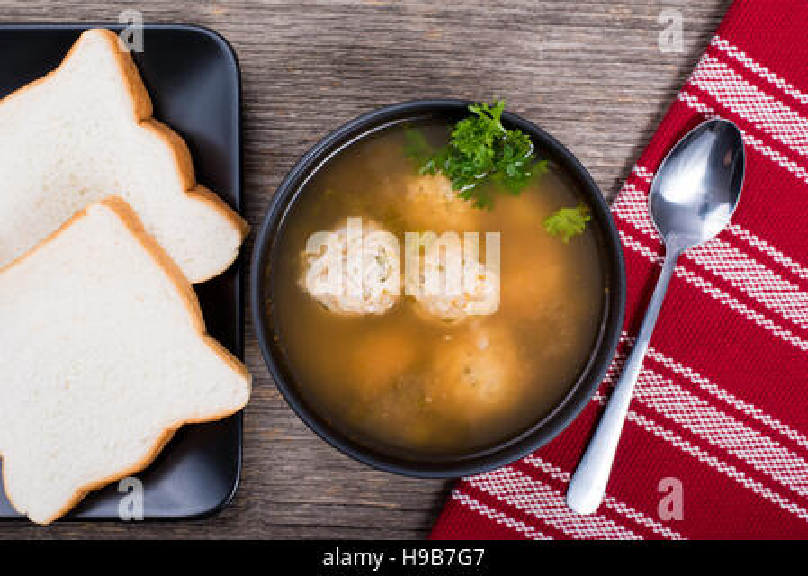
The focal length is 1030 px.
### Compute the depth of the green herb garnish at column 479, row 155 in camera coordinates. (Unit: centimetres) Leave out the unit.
43.5

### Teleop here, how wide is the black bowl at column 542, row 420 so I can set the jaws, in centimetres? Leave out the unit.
16.1

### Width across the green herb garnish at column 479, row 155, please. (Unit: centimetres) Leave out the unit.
6.1

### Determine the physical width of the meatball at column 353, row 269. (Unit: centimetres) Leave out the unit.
4.3

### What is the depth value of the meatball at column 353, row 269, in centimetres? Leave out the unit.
44.5

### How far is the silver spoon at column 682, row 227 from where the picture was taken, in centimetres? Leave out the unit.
49.9

